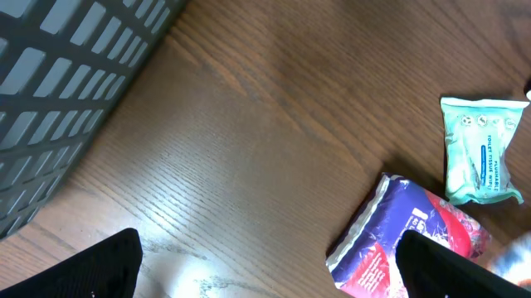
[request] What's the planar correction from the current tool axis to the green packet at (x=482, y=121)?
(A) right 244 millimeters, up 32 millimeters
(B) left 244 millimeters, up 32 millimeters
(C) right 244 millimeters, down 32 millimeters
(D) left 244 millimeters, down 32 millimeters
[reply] C
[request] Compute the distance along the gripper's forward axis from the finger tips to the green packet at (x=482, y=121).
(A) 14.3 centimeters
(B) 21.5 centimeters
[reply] B
